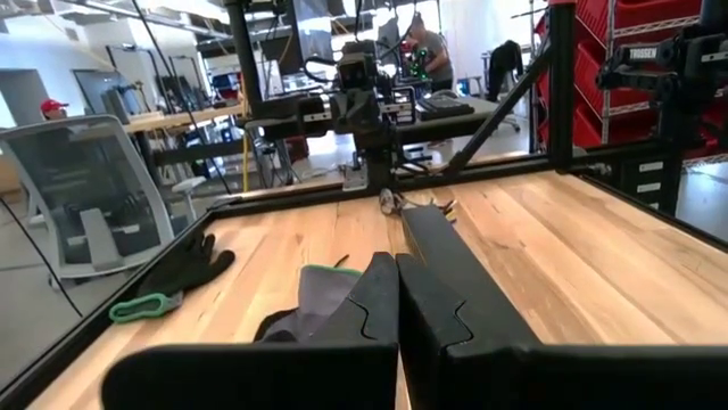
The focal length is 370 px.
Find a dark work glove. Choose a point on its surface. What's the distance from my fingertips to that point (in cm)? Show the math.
Where the fingertips would meet: at (401, 273), depth ≈ 11.0 cm
Dark work glove: at (185, 269), depth ≈ 51.9 cm
Ahead = object depth - fingertip depth = 51.9 - 11.0 = 40.9 cm
Right of the fingertips ≈ -26.6 cm
Down from the fingertips ≈ 6.7 cm
Total distance = √(ahead² + right² + down²) = √(40.9² + (-26.6)² + 6.7²) = 49.2 cm
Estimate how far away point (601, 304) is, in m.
0.34
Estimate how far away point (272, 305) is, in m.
0.42
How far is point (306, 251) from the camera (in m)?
0.54
